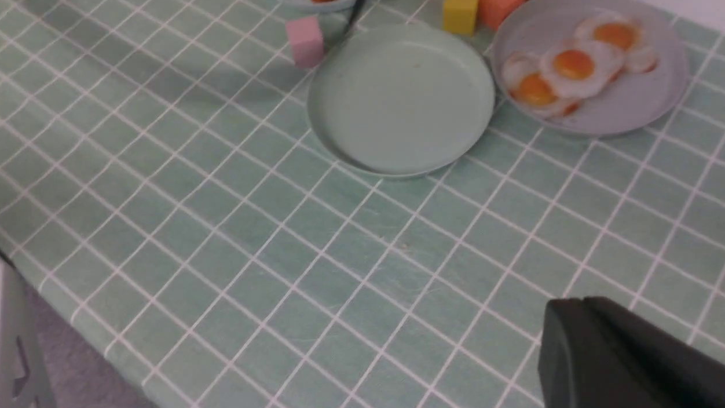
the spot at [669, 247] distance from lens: 44.4 cm
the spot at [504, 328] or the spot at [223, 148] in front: the spot at [504, 328]
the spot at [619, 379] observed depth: 8.3 cm
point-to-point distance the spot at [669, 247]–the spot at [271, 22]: 47.7 cm
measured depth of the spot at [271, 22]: 62.0 cm
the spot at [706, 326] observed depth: 41.1 cm
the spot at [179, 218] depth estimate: 51.2 cm
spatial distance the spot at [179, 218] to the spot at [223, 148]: 8.6 cm
